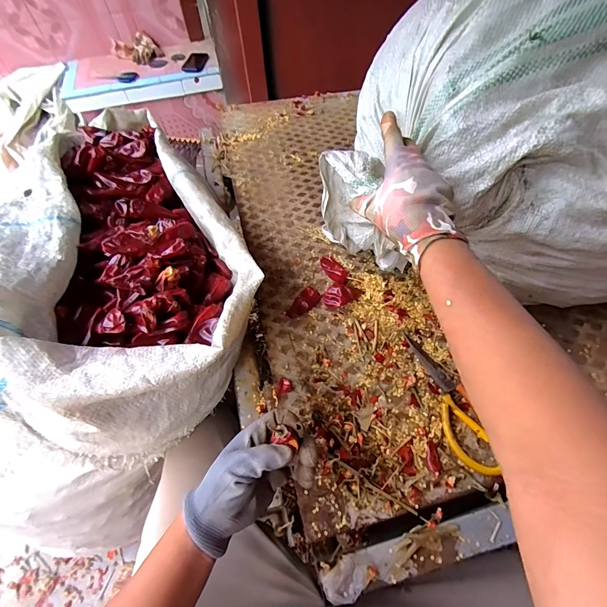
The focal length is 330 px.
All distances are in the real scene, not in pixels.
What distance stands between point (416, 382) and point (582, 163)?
28.7 cm

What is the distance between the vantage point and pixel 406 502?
0.362 meters

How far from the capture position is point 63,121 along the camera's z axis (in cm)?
119.8

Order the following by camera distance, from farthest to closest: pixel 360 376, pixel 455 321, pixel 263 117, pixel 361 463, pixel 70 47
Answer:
pixel 70 47 → pixel 263 117 → pixel 360 376 → pixel 361 463 → pixel 455 321

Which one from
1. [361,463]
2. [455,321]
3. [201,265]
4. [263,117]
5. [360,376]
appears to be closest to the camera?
[455,321]

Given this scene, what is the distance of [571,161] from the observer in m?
0.296

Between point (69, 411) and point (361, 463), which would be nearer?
point (69, 411)

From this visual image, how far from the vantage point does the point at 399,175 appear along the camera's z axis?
30.6cm

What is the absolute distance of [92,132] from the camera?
60.4 centimetres

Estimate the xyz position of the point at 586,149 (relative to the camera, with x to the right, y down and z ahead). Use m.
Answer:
(0.249, -0.135, 0.288)

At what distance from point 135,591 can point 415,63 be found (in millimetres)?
606

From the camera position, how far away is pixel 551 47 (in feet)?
0.957

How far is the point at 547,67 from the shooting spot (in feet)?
0.975

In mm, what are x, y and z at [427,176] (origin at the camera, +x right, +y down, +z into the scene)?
(116, -119, 308)

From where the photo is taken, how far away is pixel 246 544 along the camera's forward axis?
14.51 inches

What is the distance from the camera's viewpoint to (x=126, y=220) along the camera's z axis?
1.729 ft

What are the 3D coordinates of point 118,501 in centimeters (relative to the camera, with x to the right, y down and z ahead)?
(-27.9, 29.9, 49.5)

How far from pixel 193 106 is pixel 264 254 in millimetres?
1067

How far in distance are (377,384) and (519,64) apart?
0.365 m

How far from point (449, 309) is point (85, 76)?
1.521 metres

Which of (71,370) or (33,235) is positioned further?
(33,235)

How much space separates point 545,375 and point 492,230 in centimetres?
21.3

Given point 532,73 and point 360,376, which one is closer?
point 532,73
